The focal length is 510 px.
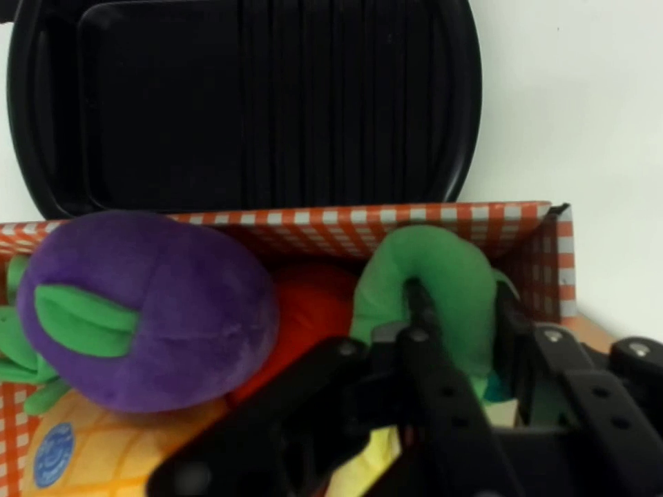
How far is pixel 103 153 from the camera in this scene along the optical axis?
0.319 metres

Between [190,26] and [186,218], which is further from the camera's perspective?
[190,26]

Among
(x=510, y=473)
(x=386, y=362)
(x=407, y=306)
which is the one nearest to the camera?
(x=510, y=473)

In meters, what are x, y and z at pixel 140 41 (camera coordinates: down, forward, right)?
(-0.122, 0.307, -0.112)

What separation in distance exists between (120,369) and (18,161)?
202mm

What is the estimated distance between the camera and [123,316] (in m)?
0.155

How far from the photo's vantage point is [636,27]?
0.847ft

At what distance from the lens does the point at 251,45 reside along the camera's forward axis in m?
0.295

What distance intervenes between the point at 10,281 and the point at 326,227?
15.3cm

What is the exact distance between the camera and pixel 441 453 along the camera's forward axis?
0.078 metres

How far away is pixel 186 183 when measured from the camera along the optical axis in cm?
31.1

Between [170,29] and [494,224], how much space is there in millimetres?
229

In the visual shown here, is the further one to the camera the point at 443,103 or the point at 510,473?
the point at 443,103

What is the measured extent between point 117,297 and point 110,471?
0.059 m

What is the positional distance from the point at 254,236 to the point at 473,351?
10.2cm

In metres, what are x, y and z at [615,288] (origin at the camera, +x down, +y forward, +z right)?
(0.023, 0.275, 0.159)

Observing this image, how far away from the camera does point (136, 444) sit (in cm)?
17.4

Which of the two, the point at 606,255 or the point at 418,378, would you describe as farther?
the point at 606,255

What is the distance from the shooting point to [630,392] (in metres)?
0.110

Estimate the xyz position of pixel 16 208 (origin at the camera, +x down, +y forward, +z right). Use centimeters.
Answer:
(-2.5, 33.4, -19.9)

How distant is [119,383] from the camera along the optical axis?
16.1 centimetres

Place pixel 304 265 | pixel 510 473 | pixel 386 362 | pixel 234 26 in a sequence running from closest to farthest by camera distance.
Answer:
pixel 510 473
pixel 386 362
pixel 304 265
pixel 234 26

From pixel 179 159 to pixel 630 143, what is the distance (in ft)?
0.840
